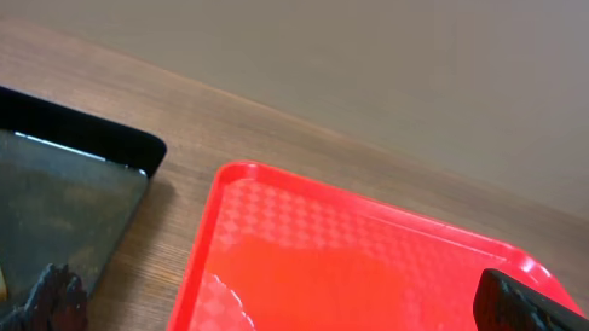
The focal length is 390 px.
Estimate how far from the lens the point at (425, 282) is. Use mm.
I'd estimate 397 millimeters.
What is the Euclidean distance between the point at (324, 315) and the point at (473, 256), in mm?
Roughly 240 millimeters in a straight line.
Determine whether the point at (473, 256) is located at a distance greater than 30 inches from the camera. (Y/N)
N
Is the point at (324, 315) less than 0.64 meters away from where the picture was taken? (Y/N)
Y
